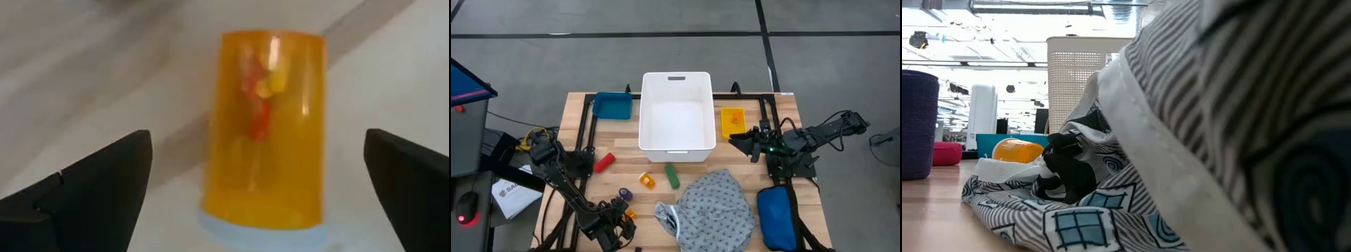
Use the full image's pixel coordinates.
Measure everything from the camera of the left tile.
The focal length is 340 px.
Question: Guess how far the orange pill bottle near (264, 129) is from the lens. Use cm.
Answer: Around 12.8 centimetres.

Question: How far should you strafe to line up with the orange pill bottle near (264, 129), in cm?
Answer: Right: 0.2 centimetres.

